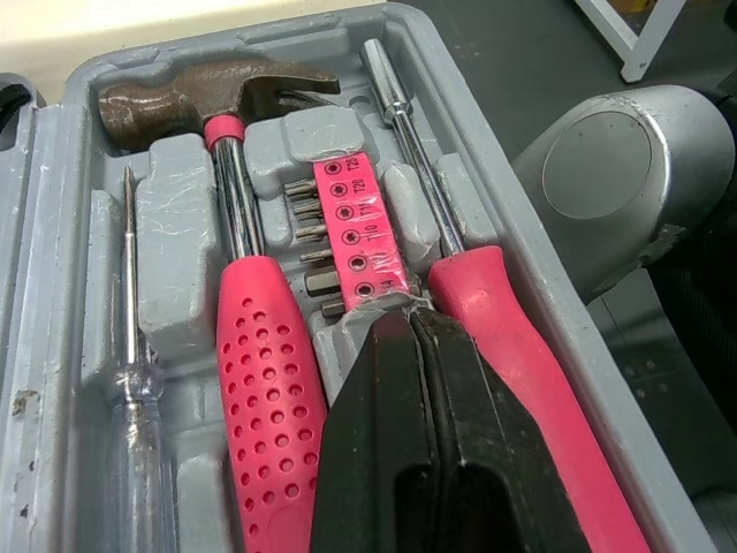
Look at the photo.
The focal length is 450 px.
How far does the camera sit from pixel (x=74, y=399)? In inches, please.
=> about 3.5 in
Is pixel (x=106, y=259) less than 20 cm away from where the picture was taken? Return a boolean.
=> true
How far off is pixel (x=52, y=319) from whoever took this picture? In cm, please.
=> about 9.2 cm
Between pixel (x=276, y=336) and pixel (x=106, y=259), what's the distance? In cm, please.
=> about 4.4 cm
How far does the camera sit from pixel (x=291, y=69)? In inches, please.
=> about 5.2 in
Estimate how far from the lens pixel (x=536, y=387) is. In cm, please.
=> about 8.8 cm
